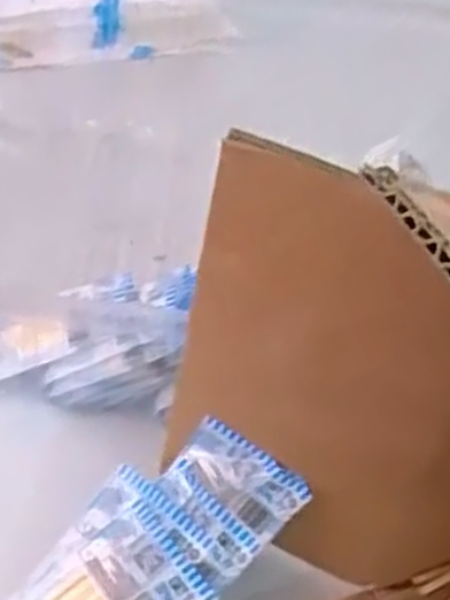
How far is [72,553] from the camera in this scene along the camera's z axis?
0.464 metres

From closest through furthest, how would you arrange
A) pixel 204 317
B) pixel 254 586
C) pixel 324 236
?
pixel 324 236 → pixel 204 317 → pixel 254 586

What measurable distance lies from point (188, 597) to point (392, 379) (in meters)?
0.155

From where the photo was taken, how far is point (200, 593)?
450 millimetres

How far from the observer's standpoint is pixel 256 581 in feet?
1.639

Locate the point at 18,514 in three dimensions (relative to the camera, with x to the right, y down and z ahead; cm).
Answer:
(-13.7, 14.2, 59.6)

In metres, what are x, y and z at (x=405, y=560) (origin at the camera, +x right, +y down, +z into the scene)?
(0.093, 0.136, 0.495)

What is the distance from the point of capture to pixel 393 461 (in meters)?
0.418

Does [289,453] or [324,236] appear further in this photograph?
[289,453]

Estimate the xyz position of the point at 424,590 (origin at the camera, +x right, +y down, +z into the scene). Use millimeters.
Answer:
(103, 152, 498)

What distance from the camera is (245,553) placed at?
460mm

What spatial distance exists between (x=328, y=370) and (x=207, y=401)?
3.07 inches

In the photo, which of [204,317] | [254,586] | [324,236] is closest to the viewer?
[324,236]

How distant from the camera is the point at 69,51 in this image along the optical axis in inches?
30.37

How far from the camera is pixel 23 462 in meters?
0.580

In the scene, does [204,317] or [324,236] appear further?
[204,317]

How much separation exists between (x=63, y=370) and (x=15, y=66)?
1.100ft

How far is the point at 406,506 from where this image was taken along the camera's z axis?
447 mm

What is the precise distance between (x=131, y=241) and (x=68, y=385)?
14.8 centimetres

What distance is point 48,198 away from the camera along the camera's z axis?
0.705 metres

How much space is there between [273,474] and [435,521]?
0.292ft

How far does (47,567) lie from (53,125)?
37.5 cm
